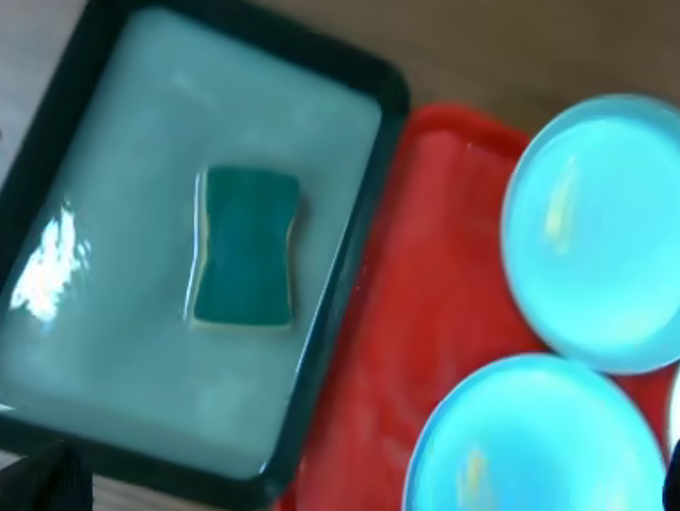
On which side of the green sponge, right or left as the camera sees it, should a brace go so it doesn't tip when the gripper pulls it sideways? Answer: right
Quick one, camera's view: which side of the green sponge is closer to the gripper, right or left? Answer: right
